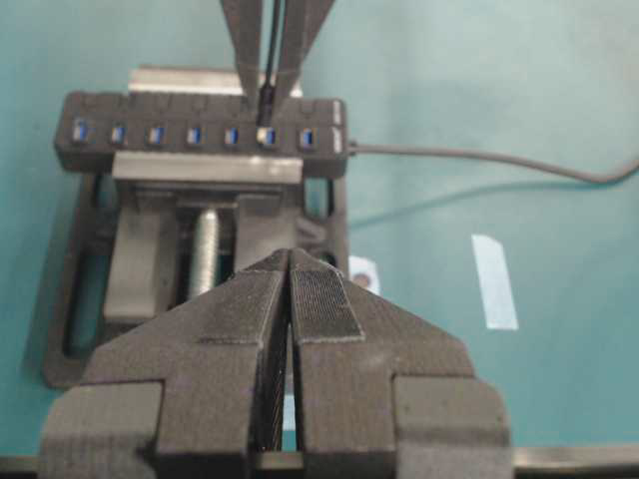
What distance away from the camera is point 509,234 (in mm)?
392

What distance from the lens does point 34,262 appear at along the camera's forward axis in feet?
1.174

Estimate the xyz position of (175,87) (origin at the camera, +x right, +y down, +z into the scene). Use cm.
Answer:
(-7.7, -8.6, 36.8)

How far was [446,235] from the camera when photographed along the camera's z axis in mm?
388

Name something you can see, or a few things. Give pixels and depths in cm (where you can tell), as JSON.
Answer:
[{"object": "fixed hub", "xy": [201, 131], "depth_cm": 34.8}, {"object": "USB", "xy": [267, 103]}]

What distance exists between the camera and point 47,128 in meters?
0.409

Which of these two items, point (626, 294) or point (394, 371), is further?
point (626, 294)

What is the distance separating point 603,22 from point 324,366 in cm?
51.8

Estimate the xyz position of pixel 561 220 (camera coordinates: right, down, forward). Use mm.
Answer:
(160, -10, 401)

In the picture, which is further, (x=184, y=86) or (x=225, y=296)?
(x=184, y=86)

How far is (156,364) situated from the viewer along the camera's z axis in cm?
8.4

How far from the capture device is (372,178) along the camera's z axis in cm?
40.7

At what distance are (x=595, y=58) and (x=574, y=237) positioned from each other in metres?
0.171

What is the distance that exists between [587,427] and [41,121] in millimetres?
373

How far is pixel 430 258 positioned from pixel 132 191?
0.176 meters

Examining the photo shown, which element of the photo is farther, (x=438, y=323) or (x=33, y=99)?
(x=33, y=99)

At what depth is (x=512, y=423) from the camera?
33.0 cm

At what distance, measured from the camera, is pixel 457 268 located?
376 millimetres
